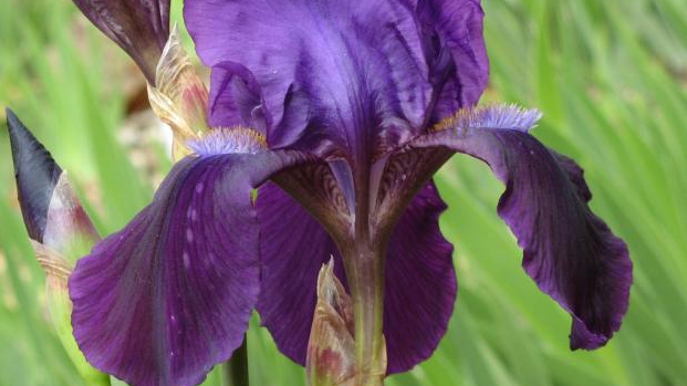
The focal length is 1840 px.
the purple bud tip seen at (32, 176) long side ... 3.0 cm
estimated depth of the purple bud tip seen at (32, 176) ... 40.6 cm
required jaw opening for the purple bud tip seen at (32, 176) ... 1.0 cm
the drooping fall petal seen at (178, 271) distance from viewpoint ... 35.8 cm
